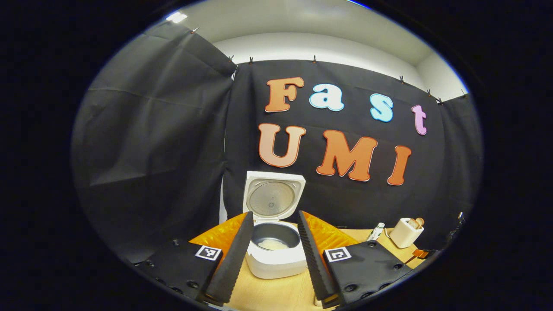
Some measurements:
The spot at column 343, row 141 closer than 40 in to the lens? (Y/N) Y
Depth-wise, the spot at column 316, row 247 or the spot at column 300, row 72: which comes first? Closer: the spot at column 316, row 247
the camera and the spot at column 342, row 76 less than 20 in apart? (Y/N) N
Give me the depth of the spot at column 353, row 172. 30.7 in.
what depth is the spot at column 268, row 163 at I'd say 38.1 in.
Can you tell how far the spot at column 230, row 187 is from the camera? It's 41.8 in away.
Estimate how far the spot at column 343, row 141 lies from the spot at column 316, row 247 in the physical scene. About 33.3 in.
